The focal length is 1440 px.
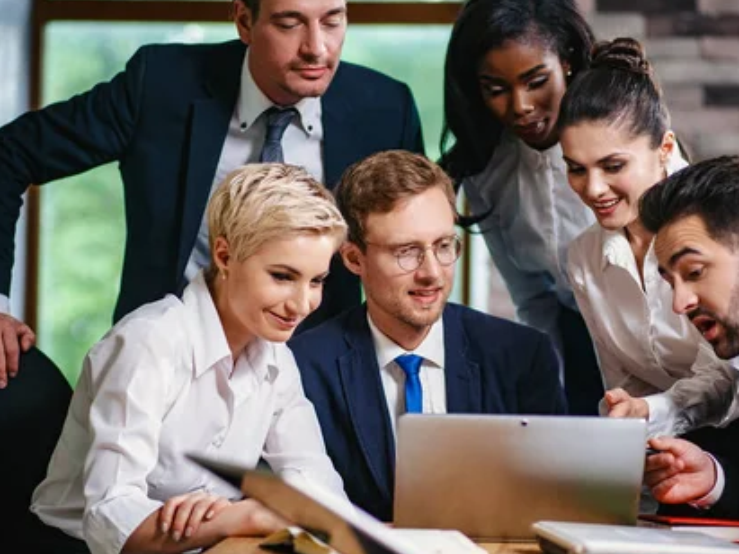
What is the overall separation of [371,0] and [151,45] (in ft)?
6.65

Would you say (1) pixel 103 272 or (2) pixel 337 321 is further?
(1) pixel 103 272

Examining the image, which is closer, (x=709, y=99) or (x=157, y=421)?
(x=157, y=421)

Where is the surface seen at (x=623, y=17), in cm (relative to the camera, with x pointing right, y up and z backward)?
(81, 83, -456)

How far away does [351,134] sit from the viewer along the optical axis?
293 centimetres

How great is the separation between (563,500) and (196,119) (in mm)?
1268

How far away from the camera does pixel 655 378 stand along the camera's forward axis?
9.09 feet

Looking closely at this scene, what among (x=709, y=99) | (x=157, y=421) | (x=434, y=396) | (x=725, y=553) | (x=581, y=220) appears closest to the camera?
(x=725, y=553)

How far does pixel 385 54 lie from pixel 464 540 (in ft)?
10.9

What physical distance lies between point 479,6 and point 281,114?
0.45m

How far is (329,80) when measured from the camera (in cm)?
280

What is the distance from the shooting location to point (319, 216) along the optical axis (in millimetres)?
2284

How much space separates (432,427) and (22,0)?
3.48 meters

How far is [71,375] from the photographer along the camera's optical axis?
5042 mm

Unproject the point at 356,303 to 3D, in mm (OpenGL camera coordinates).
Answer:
(-26, -53, -2954)

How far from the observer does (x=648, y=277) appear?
2719 millimetres

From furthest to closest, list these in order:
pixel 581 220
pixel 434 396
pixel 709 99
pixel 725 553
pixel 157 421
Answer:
pixel 709 99 → pixel 581 220 → pixel 434 396 → pixel 157 421 → pixel 725 553

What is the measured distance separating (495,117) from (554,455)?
1203mm

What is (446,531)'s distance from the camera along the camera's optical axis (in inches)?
73.3

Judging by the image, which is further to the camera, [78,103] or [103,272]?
[103,272]

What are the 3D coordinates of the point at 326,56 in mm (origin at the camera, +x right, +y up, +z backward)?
(-82, 417, -2733)

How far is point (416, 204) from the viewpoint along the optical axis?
8.34 feet

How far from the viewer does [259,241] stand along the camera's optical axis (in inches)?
89.4
